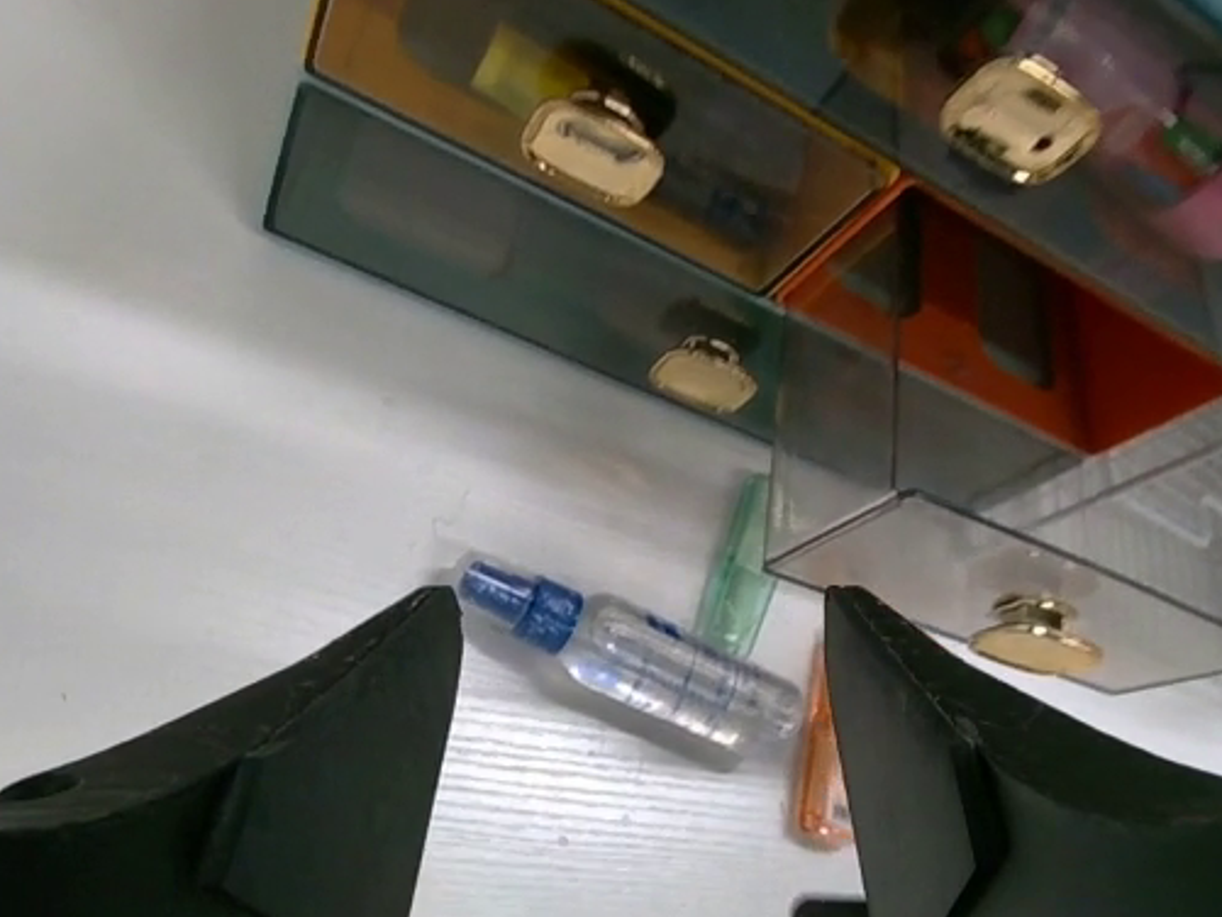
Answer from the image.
The width of the blue cap near (537, 610) is 1.9 centimeters.
The image puts the blue cap near (537, 610) at a depth of 31.1 centimeters.
The longest side of the blue cap near (537, 610) is approximately 4.2 centimeters.
